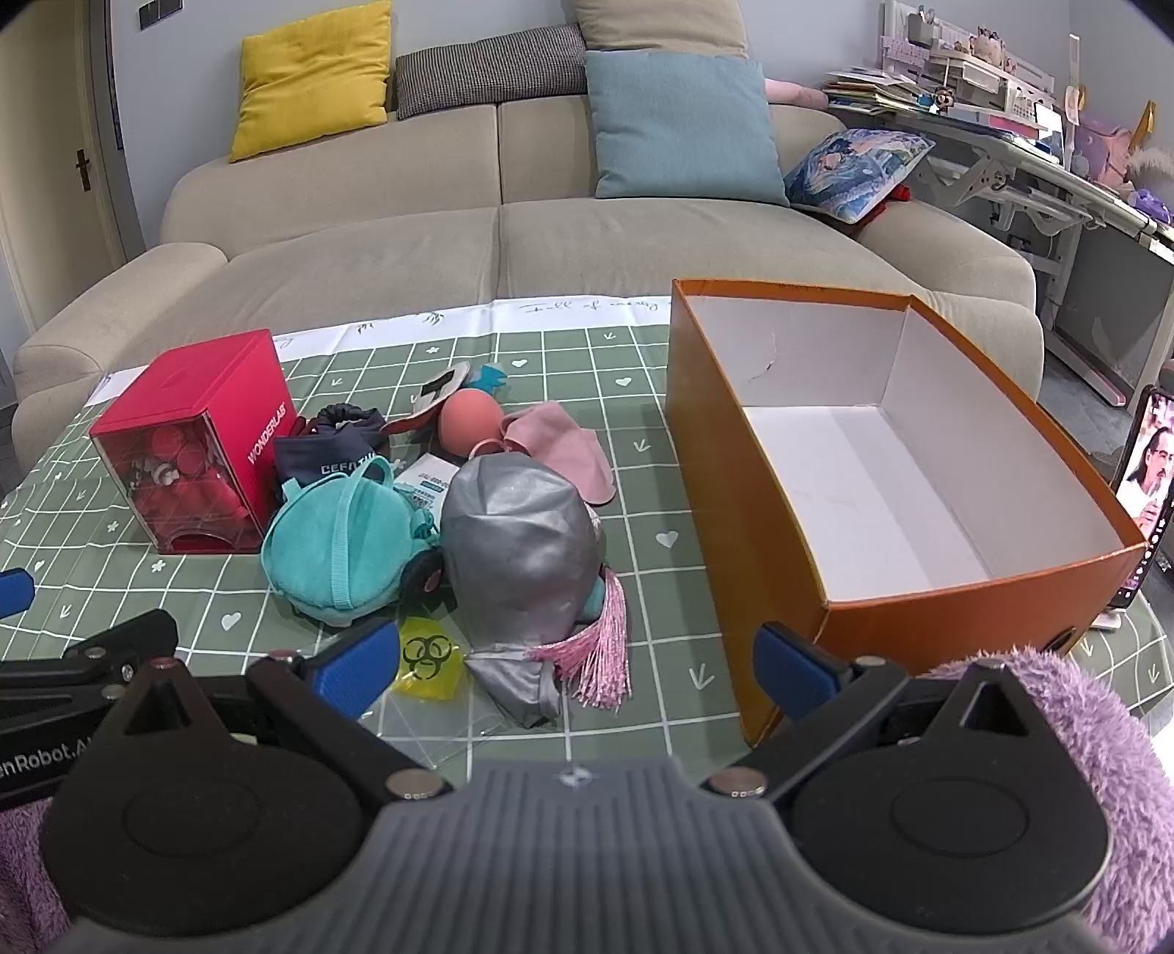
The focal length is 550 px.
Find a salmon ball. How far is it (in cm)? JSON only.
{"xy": [469, 422], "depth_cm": 38.5}
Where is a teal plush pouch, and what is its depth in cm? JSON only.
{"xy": [341, 547], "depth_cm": 28.0}
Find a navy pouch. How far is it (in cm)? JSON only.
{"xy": [326, 455], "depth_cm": 32.9}
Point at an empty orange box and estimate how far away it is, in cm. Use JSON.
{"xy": [866, 624], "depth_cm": 16.4}
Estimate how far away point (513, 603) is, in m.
0.27
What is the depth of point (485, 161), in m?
1.13
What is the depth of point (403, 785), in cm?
5.5
